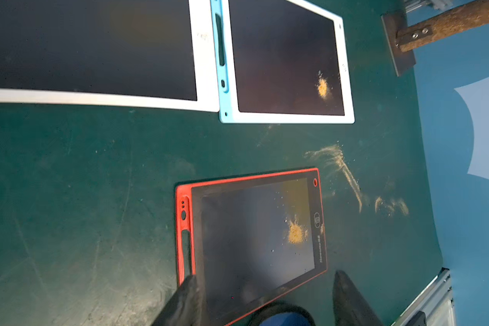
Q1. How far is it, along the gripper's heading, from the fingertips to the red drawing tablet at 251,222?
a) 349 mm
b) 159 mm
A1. b)

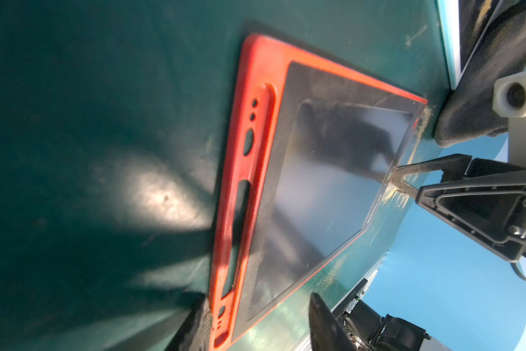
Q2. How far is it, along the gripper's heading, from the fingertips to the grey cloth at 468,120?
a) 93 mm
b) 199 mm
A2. b)

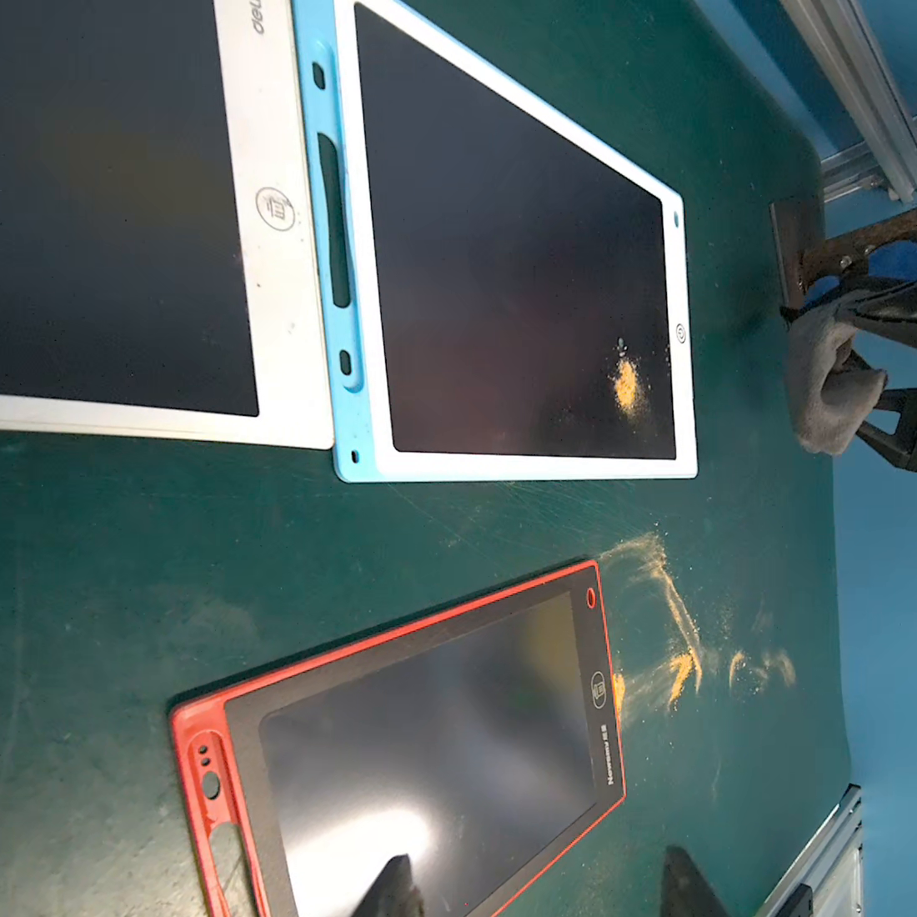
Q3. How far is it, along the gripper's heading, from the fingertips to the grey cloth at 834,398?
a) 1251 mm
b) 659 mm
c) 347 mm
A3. c)

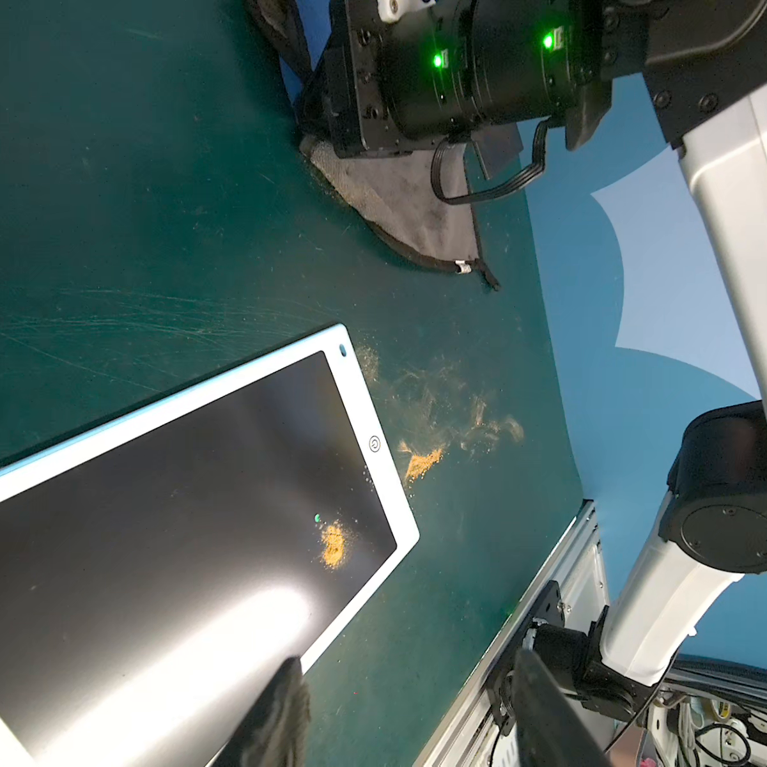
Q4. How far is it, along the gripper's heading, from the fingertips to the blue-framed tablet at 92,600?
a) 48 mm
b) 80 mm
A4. b)

